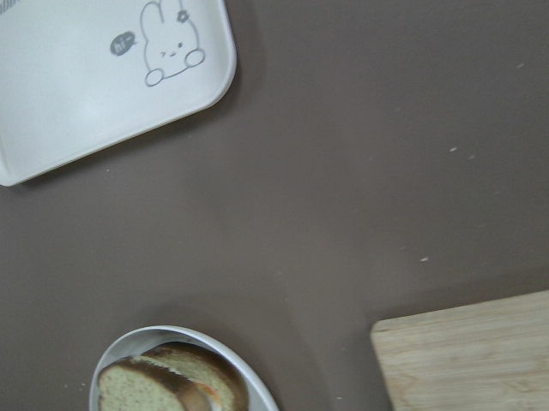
* **farther of pixel (126, 287) and pixel (174, 113):** Pixel (126, 287)
* **line length pixel (375, 38) to pixel (413, 340):** 0.188 meters
* **pixel (16, 114) vs pixel (319, 166) closest:** Pixel (319, 166)
* **pixel (413, 340) camera distance:** 0.242 meters
* **pixel (375, 38) depth estimate:** 0.248 meters
* **sensor-to-pixel (476, 19) distance:** 0.224 meters
